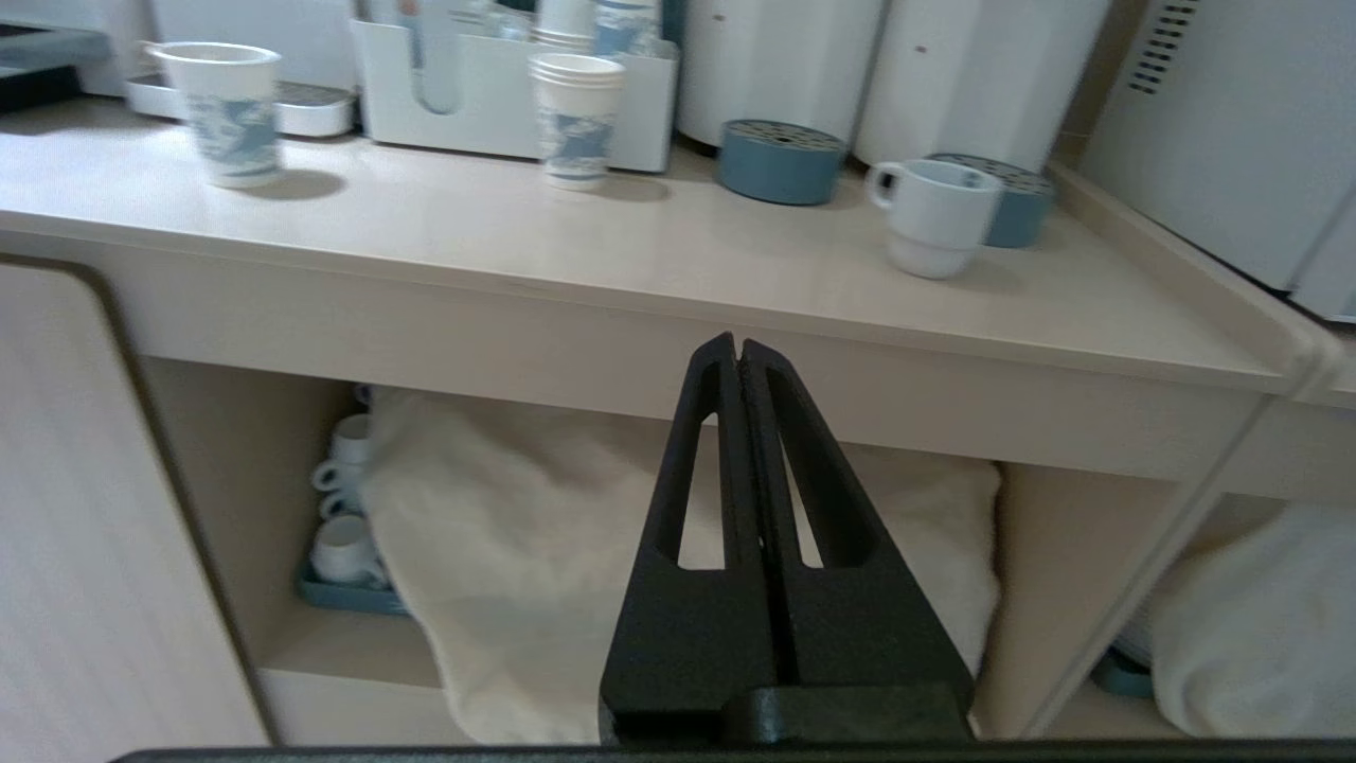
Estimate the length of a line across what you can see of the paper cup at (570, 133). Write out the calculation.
Real span ≈ 11.1 cm
Edge pixels: (566, 187), (578, 55)
Span in pixels = √((578 − 566)² + (187 − 55)²) = 133 px
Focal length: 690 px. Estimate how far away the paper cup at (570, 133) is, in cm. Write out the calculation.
Distance from the camera = focal length × real span / span in pixels = 690 × 11.1 / 133 = 57.6 cm
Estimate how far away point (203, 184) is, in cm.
51.2
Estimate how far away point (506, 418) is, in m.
0.778
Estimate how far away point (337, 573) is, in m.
0.767
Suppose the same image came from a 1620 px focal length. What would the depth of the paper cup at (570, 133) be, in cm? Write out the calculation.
Distance from the camera = focal length × real span / span in pixels = 1620 × 11.1 / 133 = 135.2 cm
